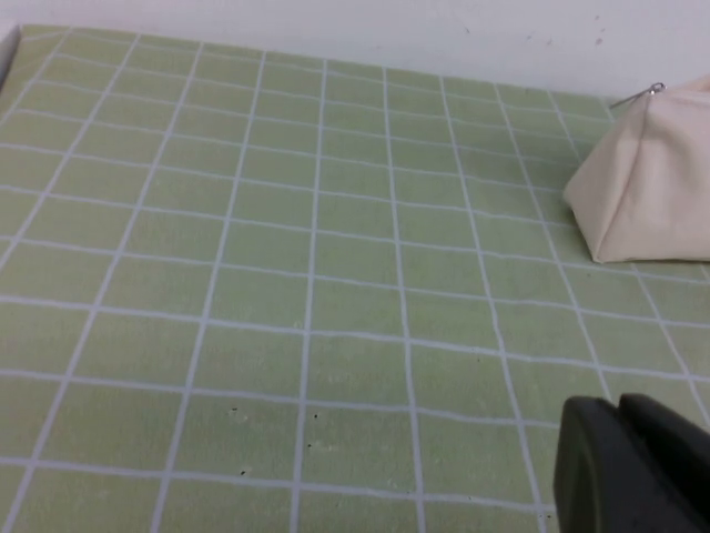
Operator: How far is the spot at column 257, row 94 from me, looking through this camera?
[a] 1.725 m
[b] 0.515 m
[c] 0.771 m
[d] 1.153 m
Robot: [b]
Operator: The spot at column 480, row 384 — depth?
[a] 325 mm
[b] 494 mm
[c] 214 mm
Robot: [a]
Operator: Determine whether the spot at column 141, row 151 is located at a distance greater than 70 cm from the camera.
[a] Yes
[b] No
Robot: [b]
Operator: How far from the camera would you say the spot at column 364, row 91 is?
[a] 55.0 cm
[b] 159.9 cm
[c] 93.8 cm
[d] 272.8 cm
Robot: [a]
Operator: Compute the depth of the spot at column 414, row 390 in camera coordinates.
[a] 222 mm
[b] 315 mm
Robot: [b]
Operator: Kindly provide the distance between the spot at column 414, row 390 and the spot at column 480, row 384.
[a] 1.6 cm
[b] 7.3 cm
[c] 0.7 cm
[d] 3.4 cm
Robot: [d]
